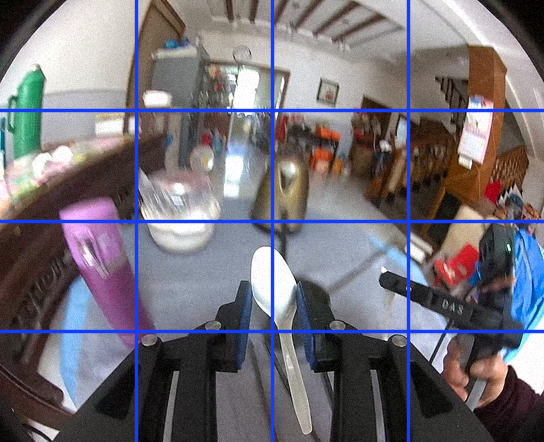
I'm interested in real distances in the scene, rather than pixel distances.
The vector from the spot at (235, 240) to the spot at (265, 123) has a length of 15 feet.
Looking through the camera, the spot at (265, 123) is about 14 feet away.
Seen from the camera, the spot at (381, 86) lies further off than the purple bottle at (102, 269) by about 11 feet.
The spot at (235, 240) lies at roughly 2 feet from the camera.
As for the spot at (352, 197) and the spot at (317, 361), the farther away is the spot at (352, 197).
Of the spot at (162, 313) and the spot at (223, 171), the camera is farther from the spot at (223, 171).
